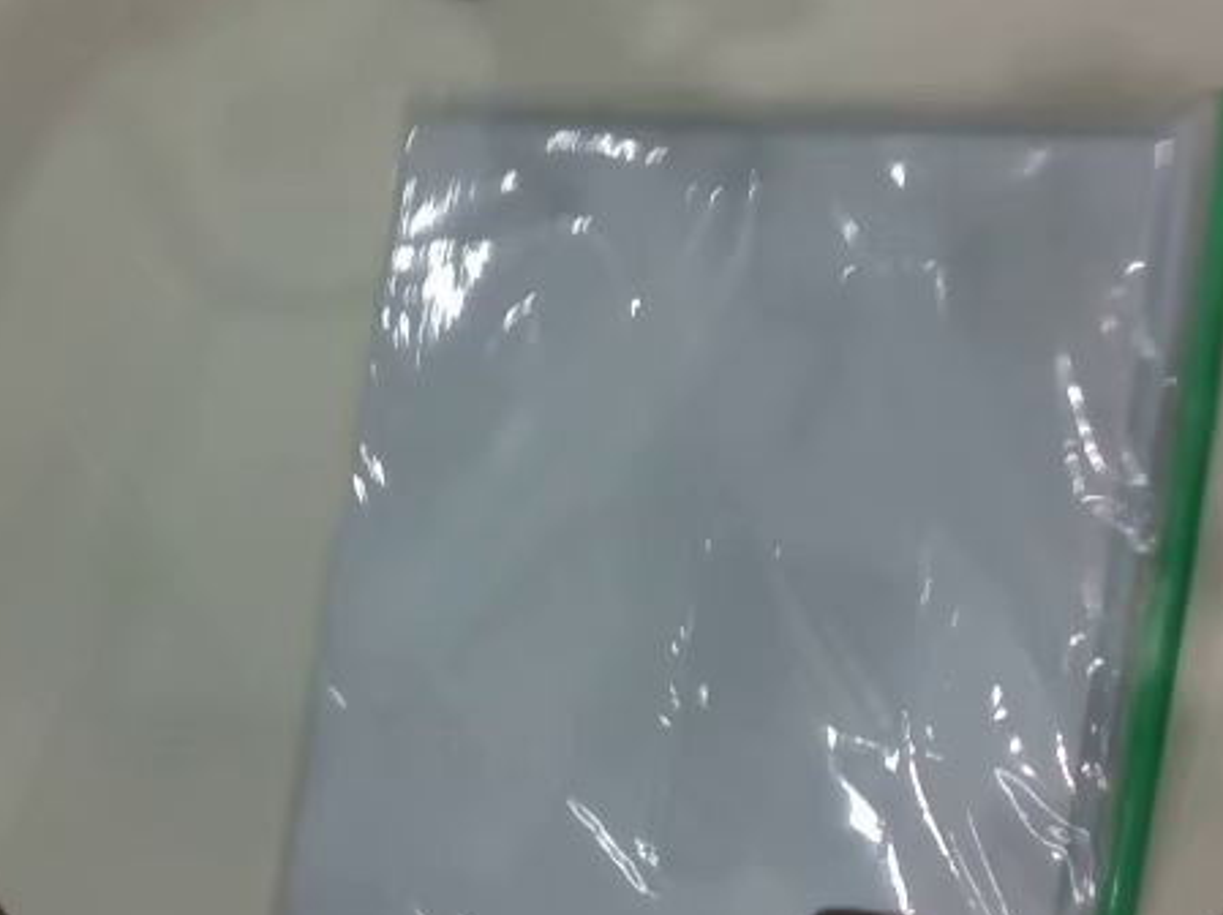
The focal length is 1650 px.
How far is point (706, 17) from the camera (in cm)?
47.4
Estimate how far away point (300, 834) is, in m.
0.518
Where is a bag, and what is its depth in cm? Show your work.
Pixel: (712, 589)
Edges: (329, 593), (1123, 699)
Size in the image = sqrt((1123 - 329)^2 + (699 - 593)^2) = 801 px
Real size: about 22.6 cm
Distance = focal length * real size / size in the image = 1650 * 22.6 / 801 = 46.6 cm
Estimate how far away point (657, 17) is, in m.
0.479
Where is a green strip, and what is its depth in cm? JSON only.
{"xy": [1167, 589], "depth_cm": 42.1}
